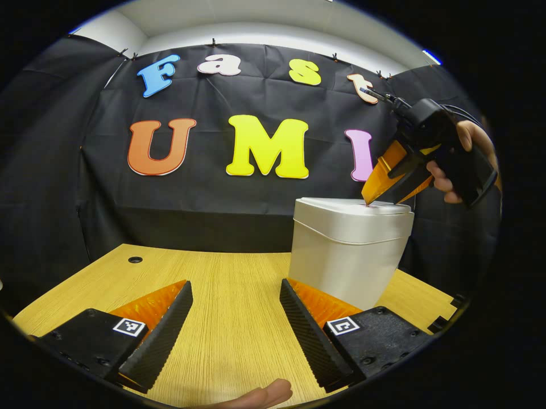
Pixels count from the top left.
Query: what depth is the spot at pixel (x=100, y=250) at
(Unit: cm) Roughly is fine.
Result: 49 centimeters
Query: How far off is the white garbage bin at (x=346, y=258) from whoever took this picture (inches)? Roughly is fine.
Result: 9 inches
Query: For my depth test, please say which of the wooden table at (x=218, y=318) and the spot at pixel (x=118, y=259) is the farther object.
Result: the spot at pixel (x=118, y=259)
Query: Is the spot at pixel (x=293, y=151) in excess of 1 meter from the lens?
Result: no
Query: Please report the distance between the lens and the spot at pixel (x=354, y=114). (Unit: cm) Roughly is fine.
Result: 78 centimeters
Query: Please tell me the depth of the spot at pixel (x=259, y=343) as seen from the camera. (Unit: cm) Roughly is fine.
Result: 24 centimeters
